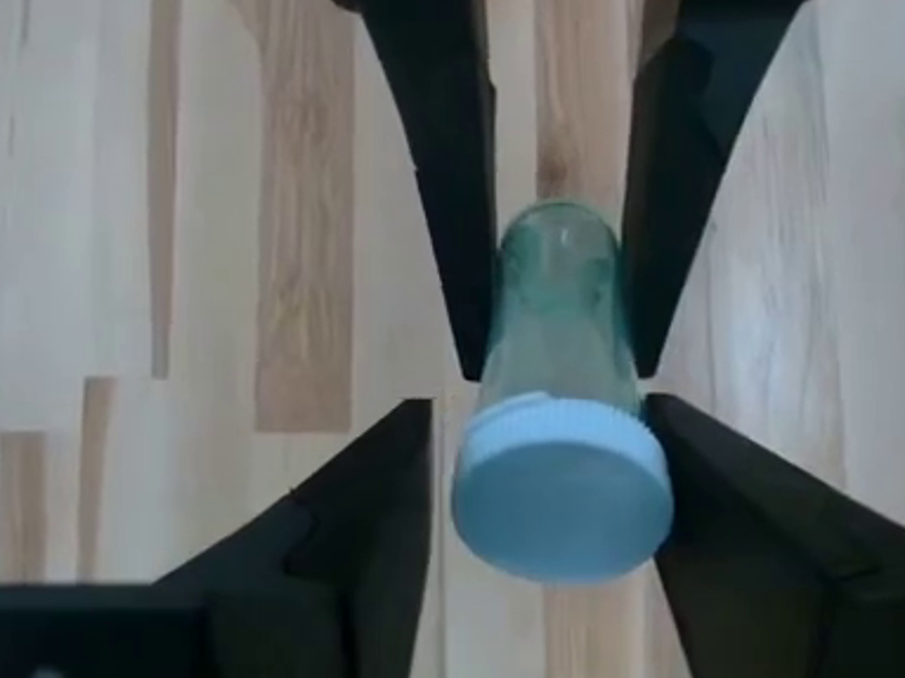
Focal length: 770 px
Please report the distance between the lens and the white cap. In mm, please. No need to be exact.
about 83 millimeters
